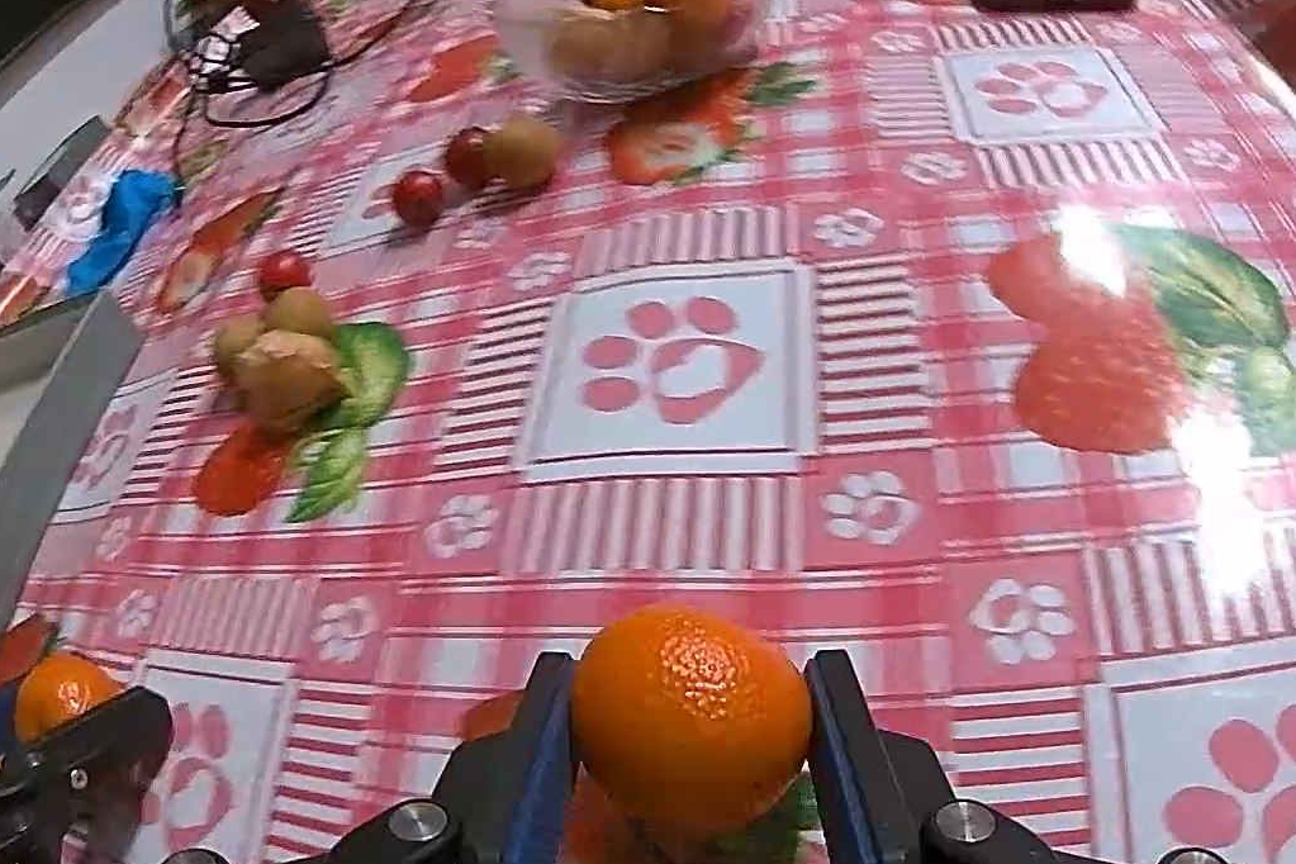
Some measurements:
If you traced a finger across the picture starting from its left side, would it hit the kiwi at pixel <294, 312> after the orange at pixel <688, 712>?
no
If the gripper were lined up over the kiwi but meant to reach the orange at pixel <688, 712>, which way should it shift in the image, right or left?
right
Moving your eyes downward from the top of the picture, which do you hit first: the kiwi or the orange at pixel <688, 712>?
the kiwi
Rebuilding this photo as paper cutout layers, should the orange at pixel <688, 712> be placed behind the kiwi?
no
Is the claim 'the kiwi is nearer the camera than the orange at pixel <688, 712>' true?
no
